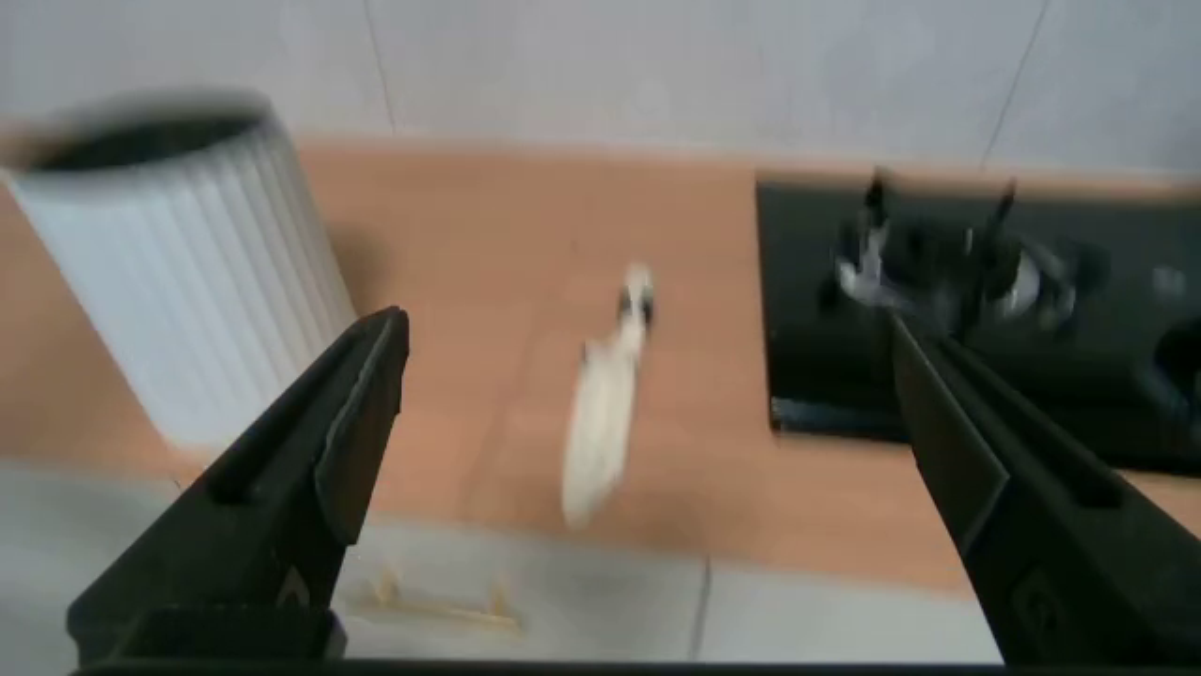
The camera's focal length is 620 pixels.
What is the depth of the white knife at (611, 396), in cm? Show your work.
True span: about 4.2 cm
Endpoints: (576, 390), (633, 400)
Apparent span = sqrt((633 - 576)^2 + (400 - 390)^2) = 58 px
Depth = focal length * true span / apparent span = 620 * 4.2 / 58 = 44.9 cm
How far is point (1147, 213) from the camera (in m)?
0.651
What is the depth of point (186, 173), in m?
0.329
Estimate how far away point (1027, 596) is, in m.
0.078
